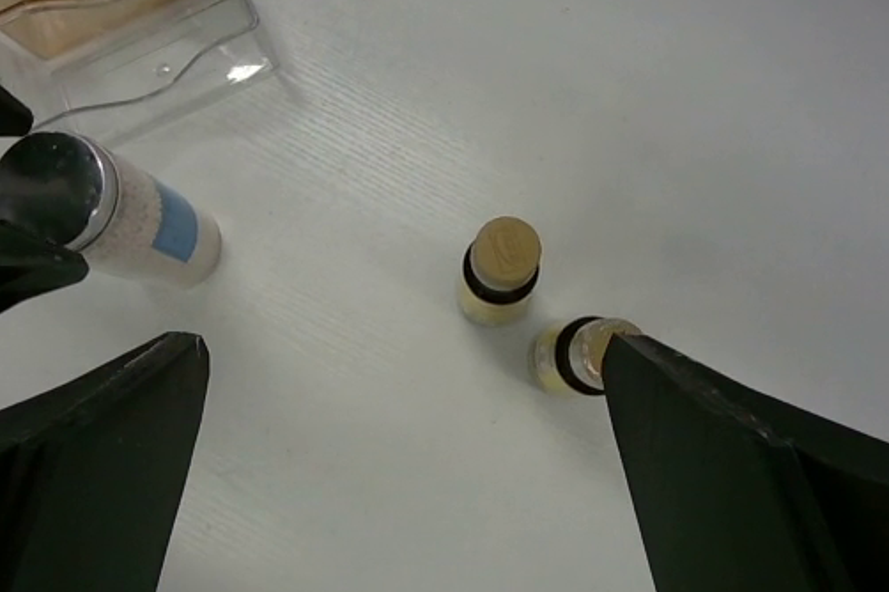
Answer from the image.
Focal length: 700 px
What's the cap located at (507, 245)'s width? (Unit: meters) 0.028 meters
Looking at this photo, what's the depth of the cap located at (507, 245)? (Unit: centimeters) 28.7 centimeters
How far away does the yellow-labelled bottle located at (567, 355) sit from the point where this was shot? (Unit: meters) 0.309 meters
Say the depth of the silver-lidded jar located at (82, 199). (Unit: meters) 0.308 meters
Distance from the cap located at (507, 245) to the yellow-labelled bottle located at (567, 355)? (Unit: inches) 2.4 inches
